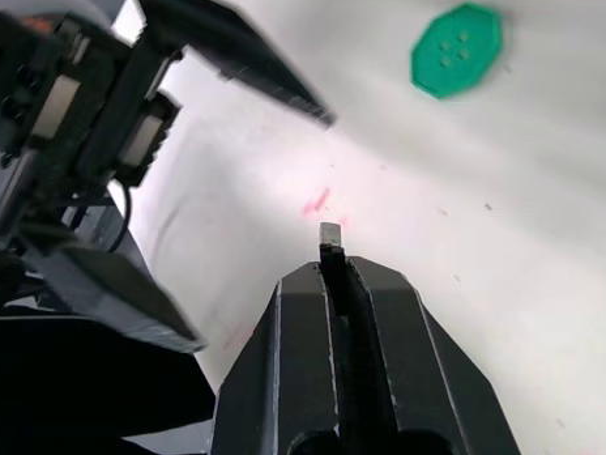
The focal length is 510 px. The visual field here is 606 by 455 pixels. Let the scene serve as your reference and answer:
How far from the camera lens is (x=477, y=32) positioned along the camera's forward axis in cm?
23.3

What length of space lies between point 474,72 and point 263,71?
0.120m

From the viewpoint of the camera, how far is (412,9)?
0.881 feet

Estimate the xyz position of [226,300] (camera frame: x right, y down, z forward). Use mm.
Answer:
(-47, 45, 312)

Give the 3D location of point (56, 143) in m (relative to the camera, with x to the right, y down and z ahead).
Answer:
(-0.076, -0.026, 0.154)

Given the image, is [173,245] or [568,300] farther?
[173,245]

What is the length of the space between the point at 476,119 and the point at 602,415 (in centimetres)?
12.6

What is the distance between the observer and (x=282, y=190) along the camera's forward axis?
30.4 centimetres

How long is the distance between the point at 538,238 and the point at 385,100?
11.0cm

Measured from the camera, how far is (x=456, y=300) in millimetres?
210

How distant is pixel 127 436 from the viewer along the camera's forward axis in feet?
2.516

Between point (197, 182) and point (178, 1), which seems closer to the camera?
point (178, 1)

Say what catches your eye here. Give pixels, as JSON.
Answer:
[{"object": "receiver", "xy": [329, 237]}]

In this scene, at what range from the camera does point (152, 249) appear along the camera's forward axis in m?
0.396

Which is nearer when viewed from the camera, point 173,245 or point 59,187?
point 59,187

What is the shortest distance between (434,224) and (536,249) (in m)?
0.046

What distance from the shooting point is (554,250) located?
0.189 m

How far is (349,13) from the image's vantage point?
30.4cm
